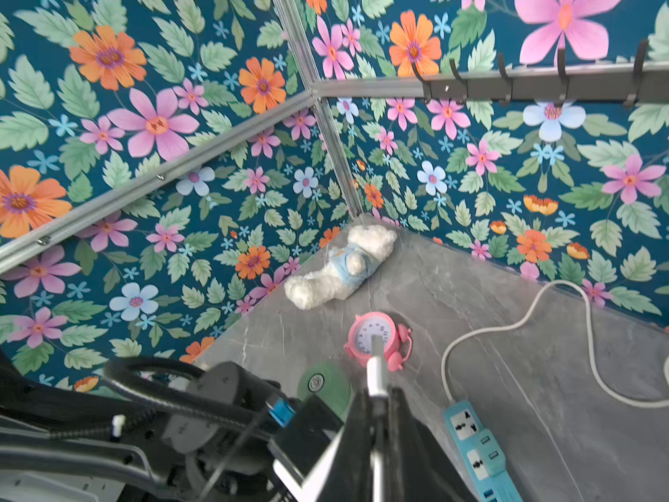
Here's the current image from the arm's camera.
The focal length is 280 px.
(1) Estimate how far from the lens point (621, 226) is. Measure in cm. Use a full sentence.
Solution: The depth of point (621, 226) is 38.6 centimeters.
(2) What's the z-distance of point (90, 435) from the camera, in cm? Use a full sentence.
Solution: From the viewpoint of this photo, point (90, 435) is 25.7 centimeters away.
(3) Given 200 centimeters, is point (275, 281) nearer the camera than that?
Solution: yes
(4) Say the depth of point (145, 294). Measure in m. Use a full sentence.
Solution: Along the camera's viewing axis, point (145, 294) is 0.744 meters out.
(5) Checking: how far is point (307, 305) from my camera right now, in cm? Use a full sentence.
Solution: The distance from the camera to point (307, 305) is 64.0 centimeters.
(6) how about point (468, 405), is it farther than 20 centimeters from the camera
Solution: yes
